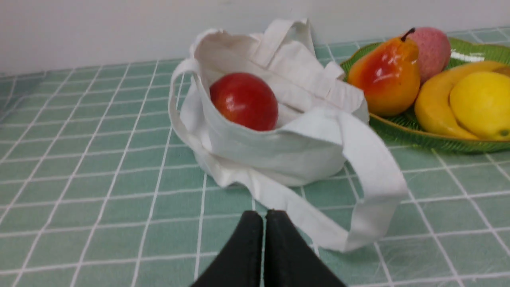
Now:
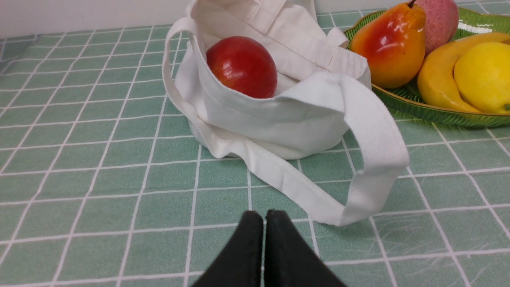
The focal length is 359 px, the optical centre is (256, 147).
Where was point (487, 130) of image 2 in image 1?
[485, 155]
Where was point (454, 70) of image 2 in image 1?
[449, 98]
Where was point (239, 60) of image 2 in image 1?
[241, 95]
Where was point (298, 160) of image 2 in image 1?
[301, 187]
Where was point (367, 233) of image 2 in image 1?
[372, 258]
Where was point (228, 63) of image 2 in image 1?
[230, 98]
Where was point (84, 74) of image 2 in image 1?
[93, 108]
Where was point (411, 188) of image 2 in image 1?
[414, 213]
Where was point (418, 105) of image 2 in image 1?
[416, 132]
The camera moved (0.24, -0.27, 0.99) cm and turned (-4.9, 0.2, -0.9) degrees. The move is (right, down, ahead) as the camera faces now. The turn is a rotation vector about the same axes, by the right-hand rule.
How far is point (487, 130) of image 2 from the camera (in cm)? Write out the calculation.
Same point in image 1: (485, 155)
Lens distortion: small
Without the rotation = (485, 155) rotated by (4.9, -0.2, 0.9) degrees = (484, 128)
Shift in x = 484 - 487 = -3 px, too small to triangulate
Estimated depth ≈ 35.7 cm
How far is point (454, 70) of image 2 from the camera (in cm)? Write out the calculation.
Same point in image 1: (449, 98)
Lens distortion: small
Without the rotation = (449, 98) rotated by (4.9, -0.2, 0.9) degrees = (451, 69)
Shift in x = 451 - 454 = -3 px, too small to triangulate
Estimated depth ≈ 36.8 cm
